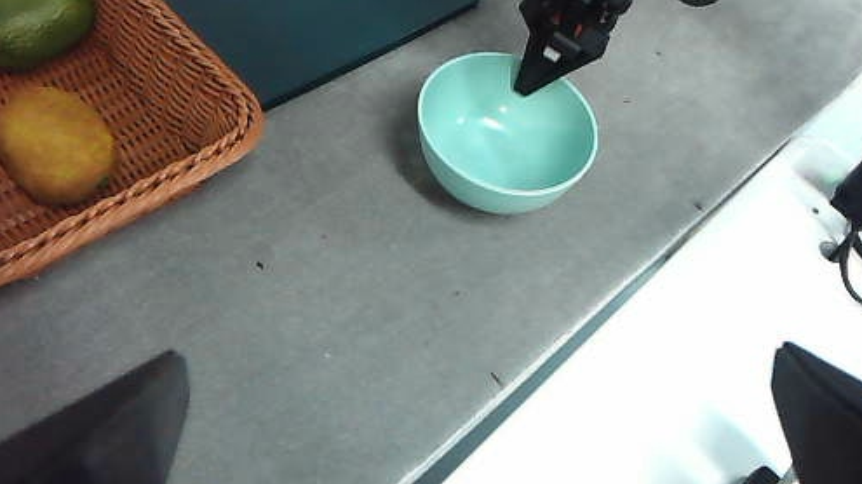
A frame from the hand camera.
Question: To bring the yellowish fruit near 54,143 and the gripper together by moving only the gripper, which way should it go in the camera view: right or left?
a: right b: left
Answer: b

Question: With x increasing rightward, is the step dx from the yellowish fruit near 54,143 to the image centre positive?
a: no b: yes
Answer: b

